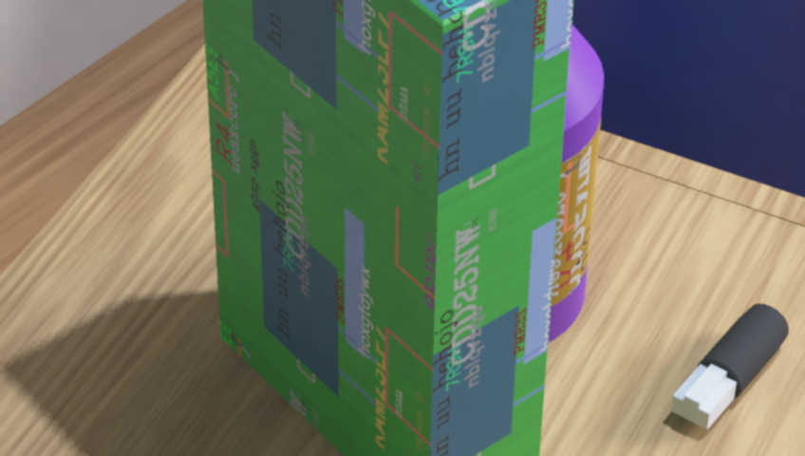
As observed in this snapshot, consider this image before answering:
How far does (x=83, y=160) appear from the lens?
1273mm

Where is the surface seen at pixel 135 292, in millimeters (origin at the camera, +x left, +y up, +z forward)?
(78, -19, 747)

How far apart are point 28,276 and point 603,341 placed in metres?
0.170

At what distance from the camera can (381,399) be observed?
2.188ft

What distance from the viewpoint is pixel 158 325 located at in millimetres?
738

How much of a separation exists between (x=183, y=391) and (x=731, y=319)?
0.526ft

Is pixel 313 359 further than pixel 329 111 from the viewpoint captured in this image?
Yes

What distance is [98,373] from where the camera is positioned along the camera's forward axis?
72.3 centimetres

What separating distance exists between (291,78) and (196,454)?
12.7cm

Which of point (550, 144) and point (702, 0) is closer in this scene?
point (550, 144)

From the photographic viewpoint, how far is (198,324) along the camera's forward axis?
0.738 m

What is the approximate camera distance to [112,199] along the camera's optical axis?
776 millimetres

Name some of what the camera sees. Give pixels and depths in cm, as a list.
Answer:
- plug [731, 365]: 71.0 cm

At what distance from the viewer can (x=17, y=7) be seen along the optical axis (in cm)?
125.8

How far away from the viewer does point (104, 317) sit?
2.426 feet

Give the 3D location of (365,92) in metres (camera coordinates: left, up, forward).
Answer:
(0.009, 0.032, 0.601)

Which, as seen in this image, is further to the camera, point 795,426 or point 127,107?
point 127,107

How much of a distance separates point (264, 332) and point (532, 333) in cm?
8.7
